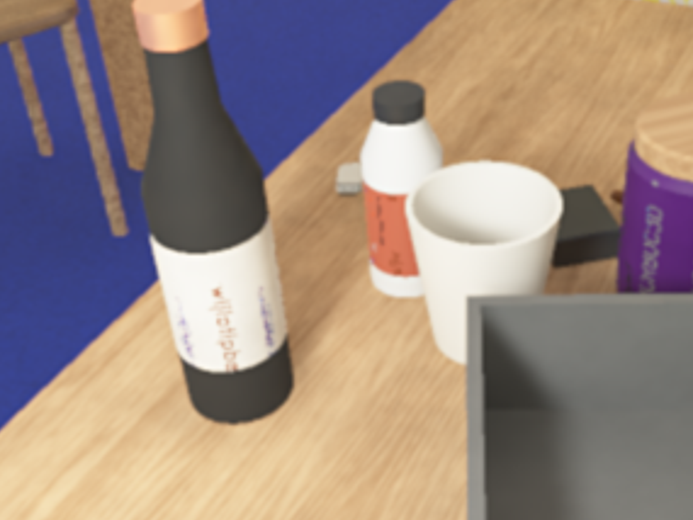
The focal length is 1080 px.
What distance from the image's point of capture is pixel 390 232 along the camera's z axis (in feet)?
2.085

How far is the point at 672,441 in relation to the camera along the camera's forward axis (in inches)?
21.56

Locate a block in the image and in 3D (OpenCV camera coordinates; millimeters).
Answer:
(584, 229), at (146, -19, 664)

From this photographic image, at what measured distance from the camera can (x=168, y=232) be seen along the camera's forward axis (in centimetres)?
51.5

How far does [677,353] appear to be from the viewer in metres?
0.542

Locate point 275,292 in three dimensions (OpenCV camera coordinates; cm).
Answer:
(-3.6, 1.7, 55.9)

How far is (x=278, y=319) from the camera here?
0.567m

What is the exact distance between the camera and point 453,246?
0.547 metres

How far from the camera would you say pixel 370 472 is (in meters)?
0.551

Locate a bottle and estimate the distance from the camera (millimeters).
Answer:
[210,224], 508 millimeters

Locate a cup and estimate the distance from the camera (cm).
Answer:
(480, 219), 62.2 cm

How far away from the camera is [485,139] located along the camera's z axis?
2.633ft
